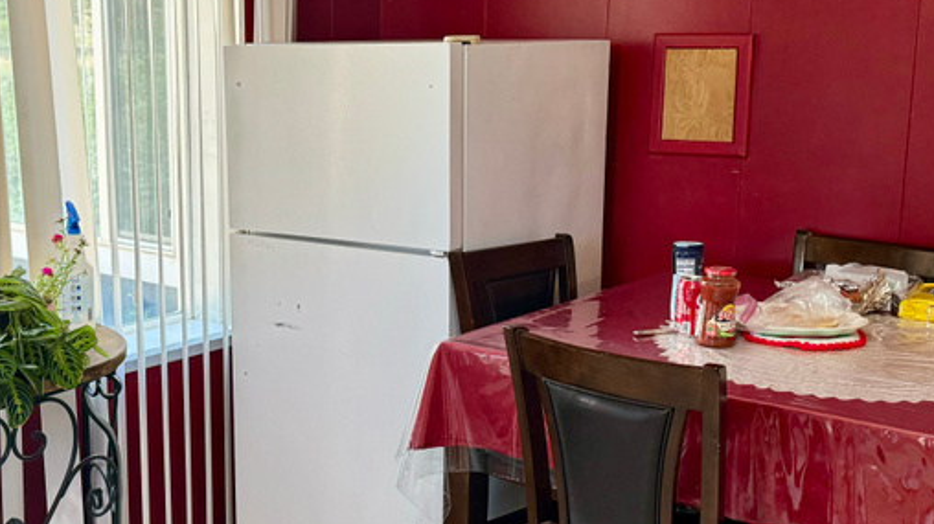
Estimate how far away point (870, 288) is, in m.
2.762
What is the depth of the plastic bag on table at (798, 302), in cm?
259.2
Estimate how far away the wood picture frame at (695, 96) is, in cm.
327.9
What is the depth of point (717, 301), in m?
2.469
